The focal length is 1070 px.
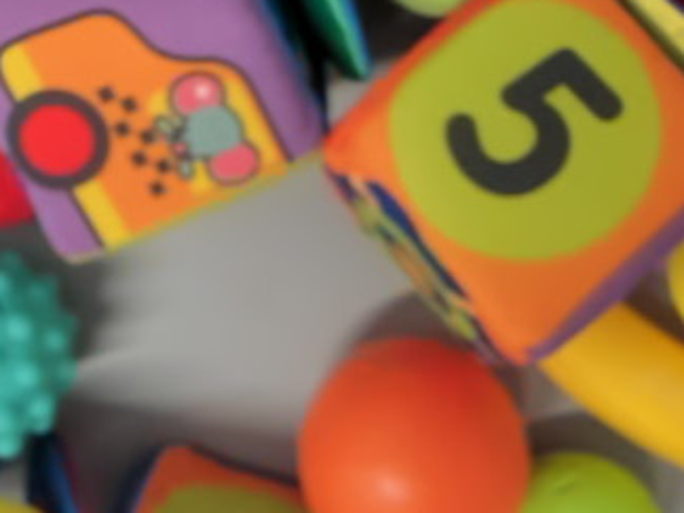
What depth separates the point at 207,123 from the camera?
0.847ft

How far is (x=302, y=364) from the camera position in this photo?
375 mm

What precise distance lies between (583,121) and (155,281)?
16.8 centimetres

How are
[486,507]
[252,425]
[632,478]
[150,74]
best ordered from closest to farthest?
1. [150,74]
2. [486,507]
3. [632,478]
4. [252,425]

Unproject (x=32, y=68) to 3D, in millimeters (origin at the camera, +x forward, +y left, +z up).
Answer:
(254, 75, 45)

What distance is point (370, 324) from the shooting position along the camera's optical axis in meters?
0.370

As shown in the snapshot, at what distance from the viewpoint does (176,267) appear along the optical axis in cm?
36.1

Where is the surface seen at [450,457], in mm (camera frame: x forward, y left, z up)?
(317, -31, -58)

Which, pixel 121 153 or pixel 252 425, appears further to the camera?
pixel 252 425

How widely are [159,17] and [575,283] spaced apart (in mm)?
116

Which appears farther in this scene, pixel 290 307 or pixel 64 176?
pixel 290 307

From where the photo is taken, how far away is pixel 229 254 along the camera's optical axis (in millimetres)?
360

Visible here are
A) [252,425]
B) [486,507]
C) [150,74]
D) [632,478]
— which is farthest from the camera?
[252,425]

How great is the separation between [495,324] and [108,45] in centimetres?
11.3

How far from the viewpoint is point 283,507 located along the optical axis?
369 mm

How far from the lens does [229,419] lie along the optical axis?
0.382 meters

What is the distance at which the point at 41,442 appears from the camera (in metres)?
0.366

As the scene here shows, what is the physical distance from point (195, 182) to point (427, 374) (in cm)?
10.4

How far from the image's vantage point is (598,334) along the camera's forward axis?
1.119 ft

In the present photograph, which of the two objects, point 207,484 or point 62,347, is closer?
point 62,347

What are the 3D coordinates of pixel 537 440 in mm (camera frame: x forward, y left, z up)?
(385, -68, -64)

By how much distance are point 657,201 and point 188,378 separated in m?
0.186

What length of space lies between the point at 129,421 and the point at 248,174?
0.491ft
